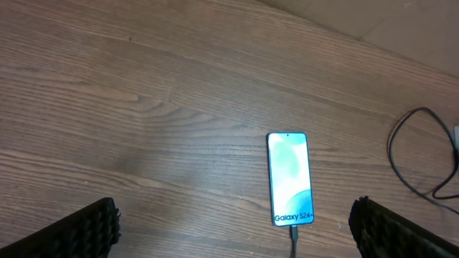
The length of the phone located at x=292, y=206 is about 0.16 meters.
